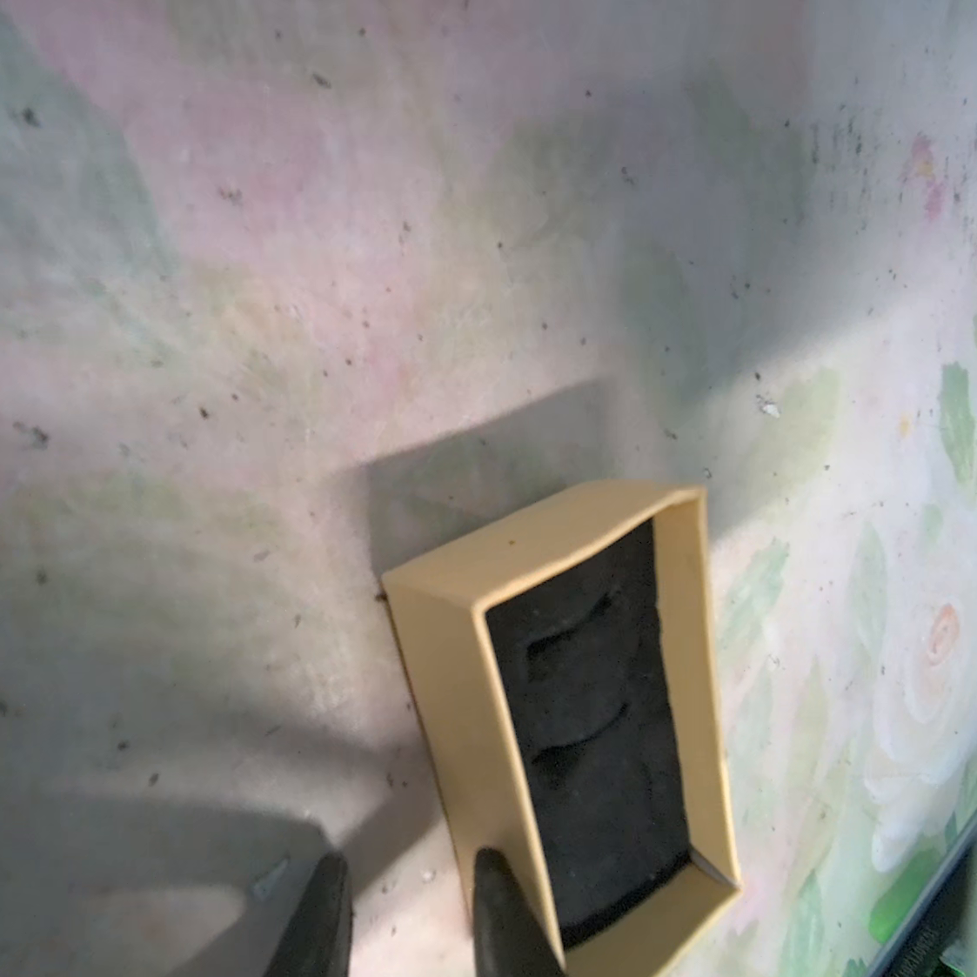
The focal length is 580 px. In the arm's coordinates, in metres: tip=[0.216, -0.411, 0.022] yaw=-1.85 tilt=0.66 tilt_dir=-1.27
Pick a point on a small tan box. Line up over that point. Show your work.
Small tan box: pixel (682, 913)
Spot straight below the gripper: (398, 845)
Offset right in the picture ≈ 0.051 m
Offset up in the picture ≈ -0.020 m
Picture right, in the arm's axes = (cos(yaw), sin(yaw)) = (cos(-1.85), sin(-1.85)) = (-0.276, -0.961)
Picture up, in the arm's axes = (-sin(yaw), cos(yaw)) = (0.961, -0.276)
Move = offset right * picture right + offset up * picture up = 0.051 * (-0.276, -0.961) + (-0.020) * (0.961, -0.276) = (-0.033, -0.043) m
Target = tip + move = (0.216, -0.411) + (-0.033, -0.043) = (0.183, -0.454) m
Distance to move = sqrt((-0.033)^2 + (-0.043)^2) = 0.054 m
Lined up to begin with (within 0.02 m)? 0.054 >= 0.02, so no
